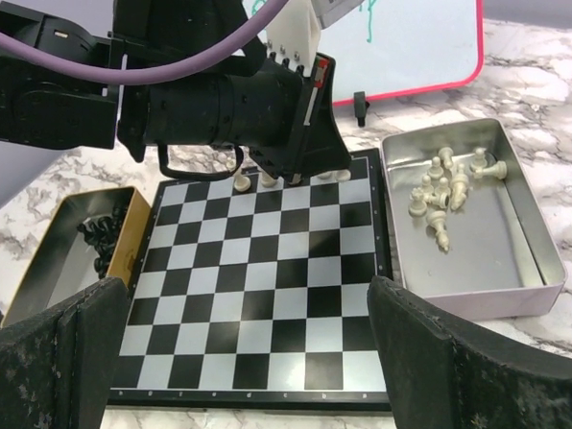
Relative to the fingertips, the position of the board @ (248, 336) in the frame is lower.
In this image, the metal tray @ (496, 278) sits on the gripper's right.
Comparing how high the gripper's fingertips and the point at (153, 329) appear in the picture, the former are higher.
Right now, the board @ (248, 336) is 0.245 m from the gripper tips.
